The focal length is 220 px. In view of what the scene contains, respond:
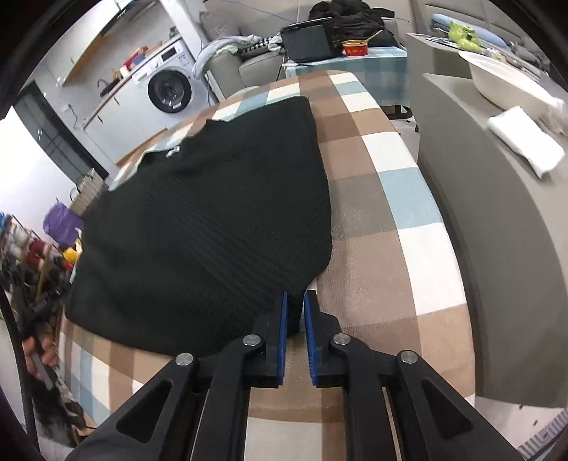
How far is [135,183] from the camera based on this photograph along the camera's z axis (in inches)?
14.24

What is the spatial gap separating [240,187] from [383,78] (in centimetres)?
101.9

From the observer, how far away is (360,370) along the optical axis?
0.06 metres

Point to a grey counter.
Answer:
(497,220)

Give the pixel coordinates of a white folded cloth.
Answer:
(525, 141)

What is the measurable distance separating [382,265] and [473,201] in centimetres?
14.7

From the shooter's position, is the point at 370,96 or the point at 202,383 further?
the point at 370,96

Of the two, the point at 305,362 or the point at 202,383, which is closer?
the point at 202,383

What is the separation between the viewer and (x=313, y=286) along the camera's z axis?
0.16 m

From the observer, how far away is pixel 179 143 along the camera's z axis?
15.48 inches

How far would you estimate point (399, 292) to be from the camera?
0.14 m

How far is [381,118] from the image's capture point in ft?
0.78

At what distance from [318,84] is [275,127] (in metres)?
0.20

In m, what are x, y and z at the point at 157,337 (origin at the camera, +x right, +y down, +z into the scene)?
(-0.130, 0.088, 0.166)

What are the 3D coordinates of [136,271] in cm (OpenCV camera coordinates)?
(-18.9, 3.1, 21.3)

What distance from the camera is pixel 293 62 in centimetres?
83.7

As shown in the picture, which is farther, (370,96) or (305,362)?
(370,96)

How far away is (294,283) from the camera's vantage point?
0.501 feet

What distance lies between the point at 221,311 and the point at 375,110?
31.6cm

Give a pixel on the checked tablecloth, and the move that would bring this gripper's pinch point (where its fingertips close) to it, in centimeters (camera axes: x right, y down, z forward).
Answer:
(390, 220), offset (8.0, -5.7, 3.6)
